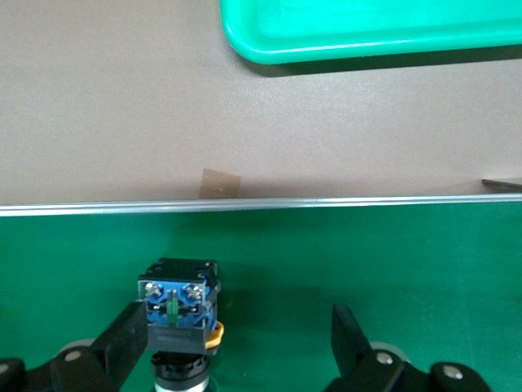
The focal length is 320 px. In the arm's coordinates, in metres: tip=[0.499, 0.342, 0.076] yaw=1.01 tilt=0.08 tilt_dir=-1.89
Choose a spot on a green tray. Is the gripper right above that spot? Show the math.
Green tray: pixel (271, 32)
Going straight down, the gripper lands at: (245, 301)
Gap right in the image ≈ 0.013 m
Gap up in the image ≈ 0.164 m
Image right, in the arm's axes = (cos(yaw), sin(yaw)) = (cos(1.01), sin(1.01)) = (0.532, 0.847)
Image up, in the arm's axes = (-sin(yaw), cos(yaw)) = (-0.847, 0.532)
Move = gap right × image right + gap up × image up = 0.013 × (0.532, 0.847) + 0.164 × (-0.847, 0.532) = (-0.132, 0.098) m
Goal = tip + move = (0.499, 0.342) + (-0.132, 0.098) = (0.367, 0.440) m
Distance to move = √((-0.132)² + 0.098²) = 0.164 m
Lined up (within 0.02 m)? 0.164 ≥ 0.02, so no
